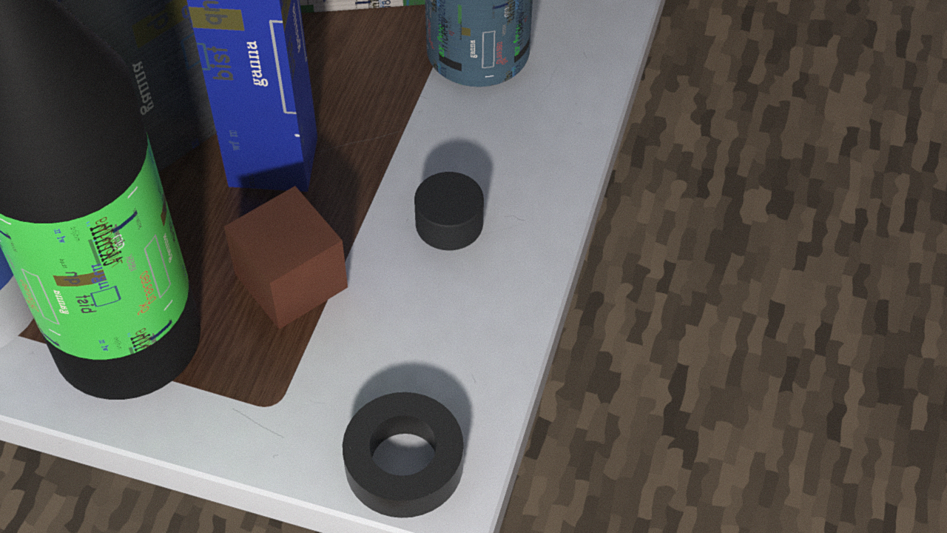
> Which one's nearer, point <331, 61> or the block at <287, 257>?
The block at <287, 257>.
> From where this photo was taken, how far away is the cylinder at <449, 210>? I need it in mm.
754 millimetres.
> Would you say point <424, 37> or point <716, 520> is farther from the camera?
Point <716, 520>.
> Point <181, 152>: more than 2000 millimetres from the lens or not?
No.
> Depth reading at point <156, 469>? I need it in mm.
702 millimetres.
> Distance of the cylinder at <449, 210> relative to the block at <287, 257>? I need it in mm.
94 millimetres.
